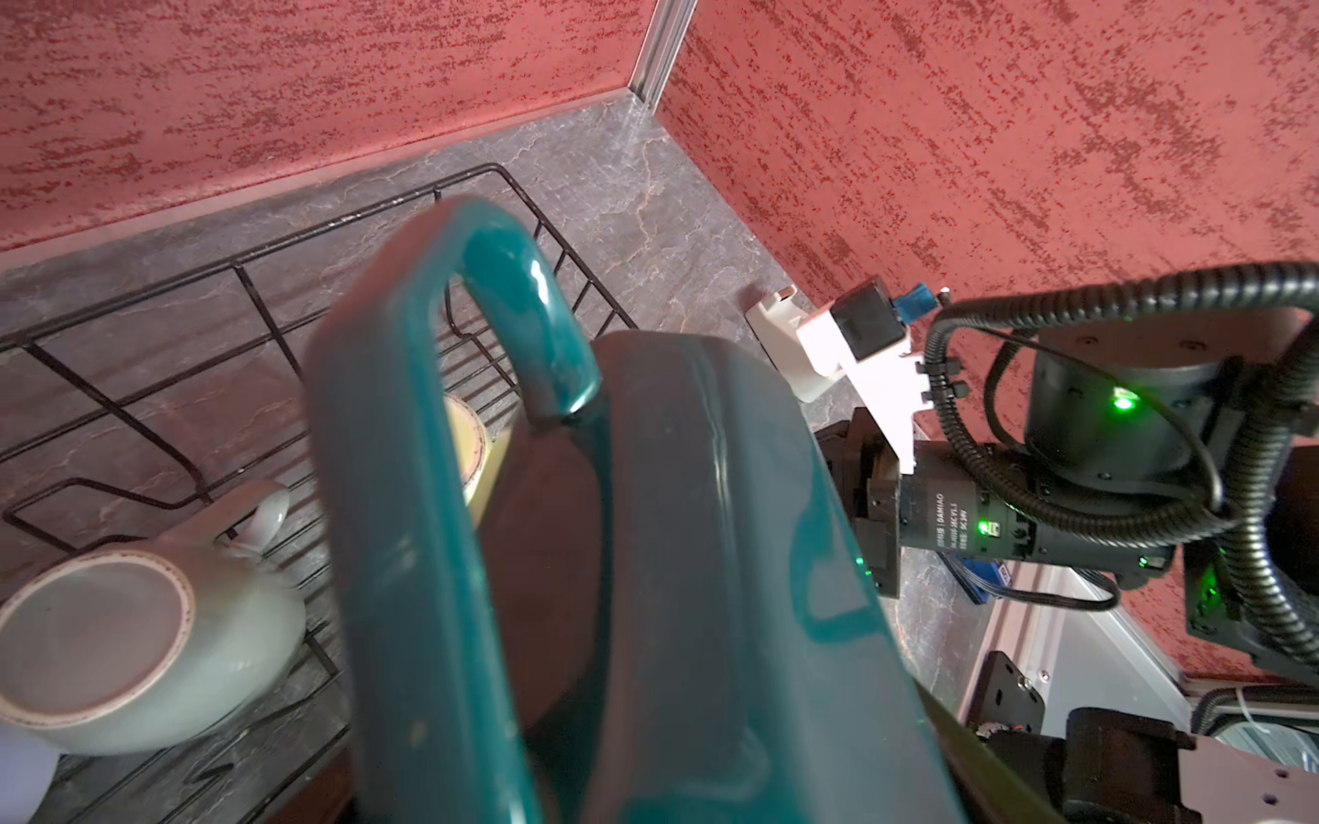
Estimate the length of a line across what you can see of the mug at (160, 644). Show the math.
True size: about 8.5 cm
Edge pixels: (118, 545), (199, 734)
Size in pixels = sqrt((199 - 118)^2 + (734 - 545)^2) = 206 px
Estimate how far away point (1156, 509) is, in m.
0.19
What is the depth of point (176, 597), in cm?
16.9
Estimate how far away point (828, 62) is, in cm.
50.4
